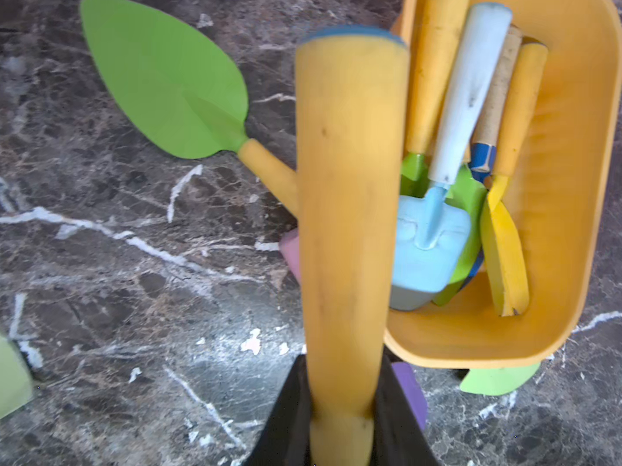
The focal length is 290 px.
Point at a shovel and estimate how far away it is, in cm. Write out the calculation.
Location: (173, 79)
Opposite edges: (155, 144), (232, 60)
Apparent size = √((232 - 155)² + (144 - 60)²) = 114 px
Actual size ≈ 7.1 cm
Distance from the camera = focal length × actual size / apparent size = 290 × 7.1 / 114 = 18.1 cm
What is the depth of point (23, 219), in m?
0.182
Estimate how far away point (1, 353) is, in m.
0.180
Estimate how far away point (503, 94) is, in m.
0.230
